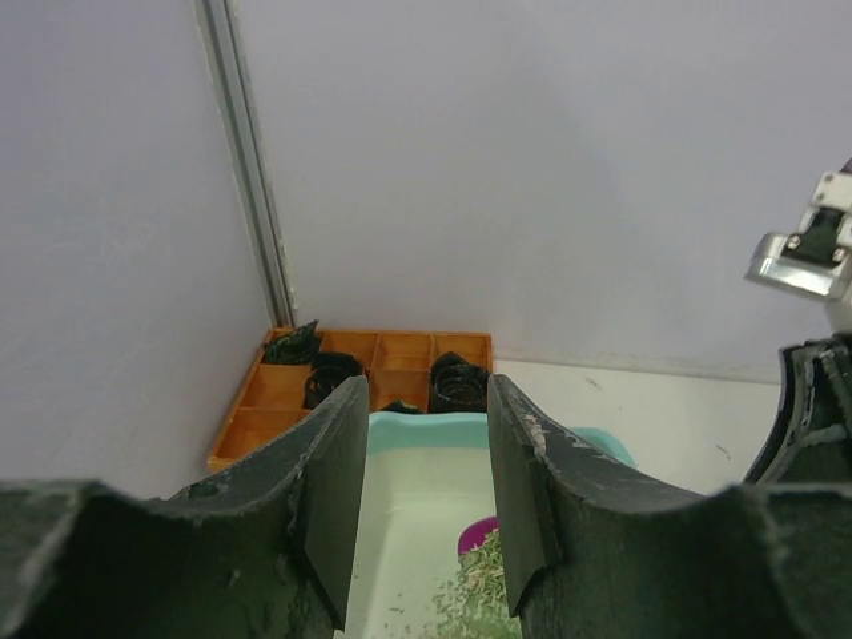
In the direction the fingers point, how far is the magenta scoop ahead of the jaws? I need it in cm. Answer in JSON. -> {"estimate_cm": 2.8}
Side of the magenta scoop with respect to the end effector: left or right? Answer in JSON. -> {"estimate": "right"}
